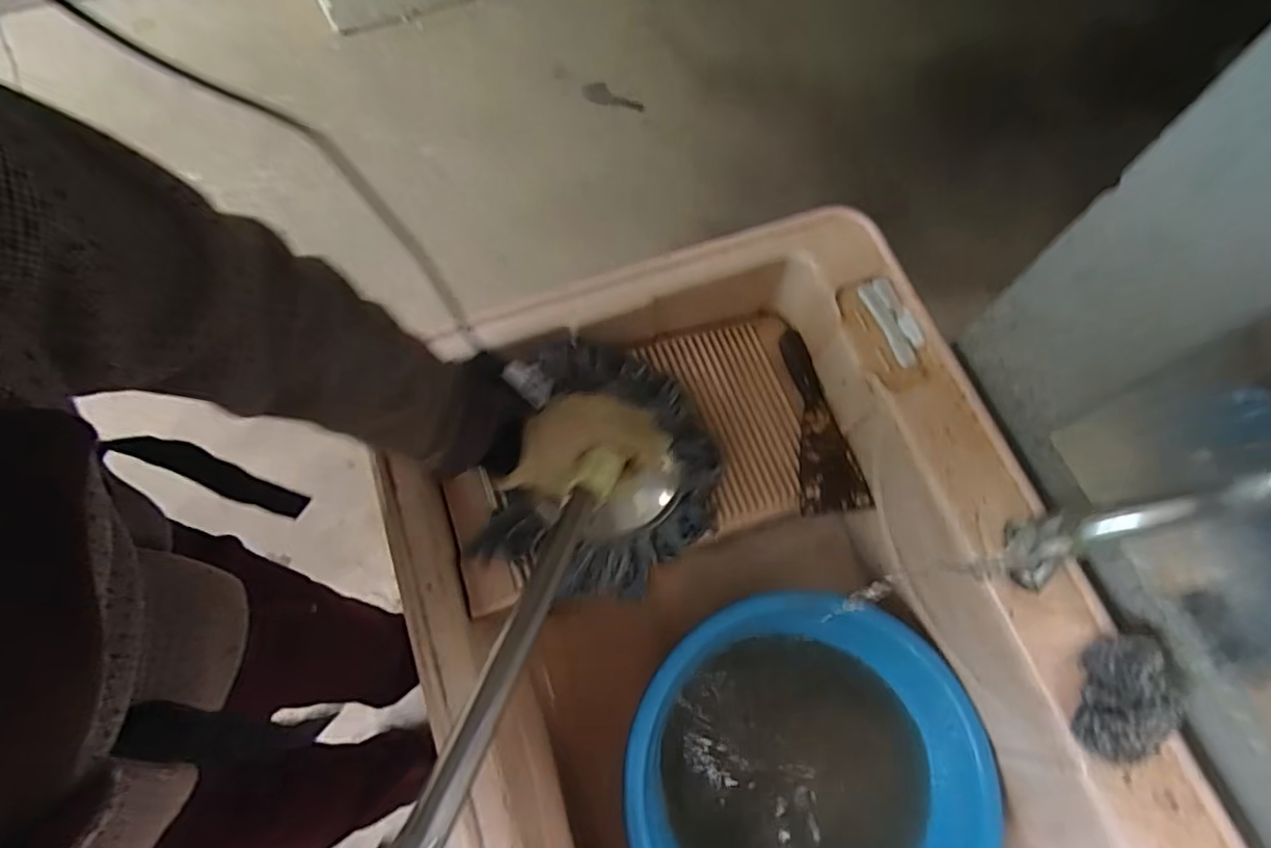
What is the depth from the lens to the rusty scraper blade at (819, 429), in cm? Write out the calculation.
Edge pixels: (797, 331), (820, 514)
Physical span across the view ≈ 20.7 cm
Span in the image = √((820 − 797)² + (514 − 331)²) = 184 px
Focal length ≈ 630 px
Distance from the camera = focal length × physical span / span in the image = 630 × 20.7 / 184 = 70.9 cm
